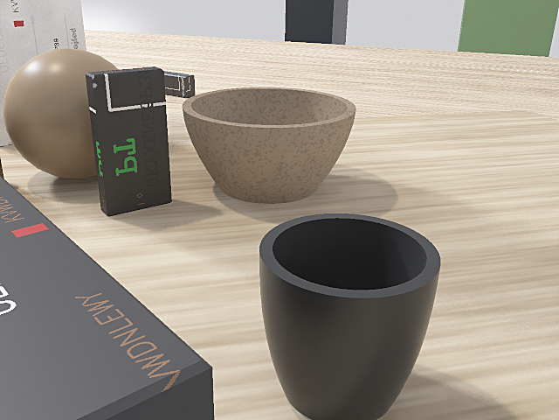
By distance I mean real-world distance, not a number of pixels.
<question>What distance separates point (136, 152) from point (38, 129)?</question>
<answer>~50 mm</answer>
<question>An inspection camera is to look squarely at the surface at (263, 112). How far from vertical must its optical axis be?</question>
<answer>~73 deg</answer>
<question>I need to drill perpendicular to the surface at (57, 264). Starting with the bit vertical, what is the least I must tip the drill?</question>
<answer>~0 deg</answer>
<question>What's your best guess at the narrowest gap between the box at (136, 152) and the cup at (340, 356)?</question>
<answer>~122 mm</answer>
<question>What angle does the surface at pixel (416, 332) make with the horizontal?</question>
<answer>~85 deg</answer>
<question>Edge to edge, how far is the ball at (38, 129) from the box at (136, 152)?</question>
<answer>~20 mm</answer>
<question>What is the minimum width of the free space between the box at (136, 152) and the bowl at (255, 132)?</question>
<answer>~11 mm</answer>
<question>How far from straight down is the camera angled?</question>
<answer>~66 deg</answer>
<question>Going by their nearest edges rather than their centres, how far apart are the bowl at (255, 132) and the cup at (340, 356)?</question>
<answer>~92 mm</answer>
